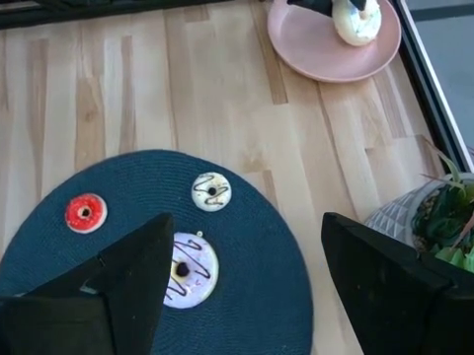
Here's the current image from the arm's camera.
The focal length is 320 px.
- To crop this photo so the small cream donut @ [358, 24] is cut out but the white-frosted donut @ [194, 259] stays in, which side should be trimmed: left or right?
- right
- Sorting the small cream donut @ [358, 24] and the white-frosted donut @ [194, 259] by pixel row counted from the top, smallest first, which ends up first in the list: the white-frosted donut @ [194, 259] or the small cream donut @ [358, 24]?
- the small cream donut
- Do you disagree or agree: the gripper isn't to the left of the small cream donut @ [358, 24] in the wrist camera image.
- disagree
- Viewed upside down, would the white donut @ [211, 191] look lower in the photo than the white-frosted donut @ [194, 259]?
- yes
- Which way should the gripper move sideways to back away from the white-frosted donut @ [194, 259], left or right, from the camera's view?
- right
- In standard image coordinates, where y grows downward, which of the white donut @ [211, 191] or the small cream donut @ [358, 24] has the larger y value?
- the white donut
